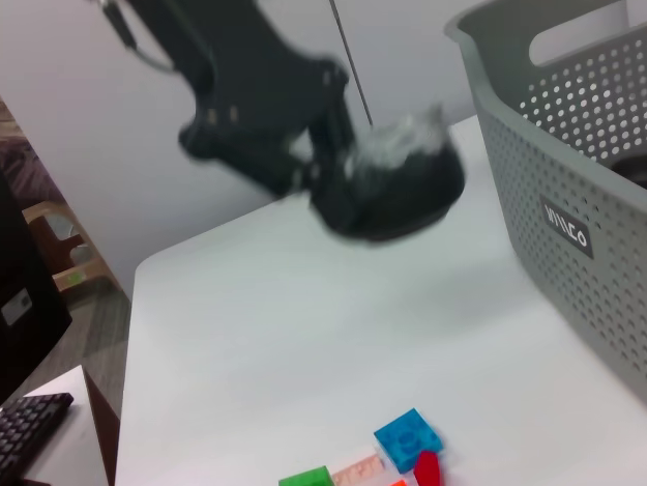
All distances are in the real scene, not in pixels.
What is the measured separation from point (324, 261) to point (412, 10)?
338mm

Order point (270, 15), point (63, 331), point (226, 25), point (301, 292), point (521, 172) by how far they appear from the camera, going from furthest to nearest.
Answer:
point (63, 331) → point (270, 15) → point (301, 292) → point (521, 172) → point (226, 25)

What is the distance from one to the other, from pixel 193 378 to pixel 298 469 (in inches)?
6.26

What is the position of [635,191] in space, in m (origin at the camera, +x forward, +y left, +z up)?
(0.269, -0.133, 0.022)

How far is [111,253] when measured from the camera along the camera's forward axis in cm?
84.7

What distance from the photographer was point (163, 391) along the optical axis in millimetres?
537

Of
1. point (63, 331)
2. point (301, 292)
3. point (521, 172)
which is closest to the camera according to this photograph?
point (521, 172)

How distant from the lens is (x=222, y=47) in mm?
341

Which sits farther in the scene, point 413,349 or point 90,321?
point 90,321

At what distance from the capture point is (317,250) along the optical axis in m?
0.642

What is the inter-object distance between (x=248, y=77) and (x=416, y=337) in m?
0.238

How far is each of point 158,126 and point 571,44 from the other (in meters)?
0.531

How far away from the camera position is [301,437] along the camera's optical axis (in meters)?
0.435

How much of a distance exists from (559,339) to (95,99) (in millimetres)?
586

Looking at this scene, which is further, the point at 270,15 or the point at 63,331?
the point at 63,331

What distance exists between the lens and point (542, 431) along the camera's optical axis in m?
0.370

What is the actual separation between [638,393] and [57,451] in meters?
0.759

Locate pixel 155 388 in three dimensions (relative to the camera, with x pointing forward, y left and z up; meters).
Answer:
(0.545, 0.145, -0.125)

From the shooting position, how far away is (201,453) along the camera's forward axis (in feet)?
1.505

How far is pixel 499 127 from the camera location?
0.404 meters

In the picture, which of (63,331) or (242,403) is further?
(63,331)

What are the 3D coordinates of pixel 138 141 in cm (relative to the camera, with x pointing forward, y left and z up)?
(77.9, 22.8, 12.5)

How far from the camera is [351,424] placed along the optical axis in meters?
0.428
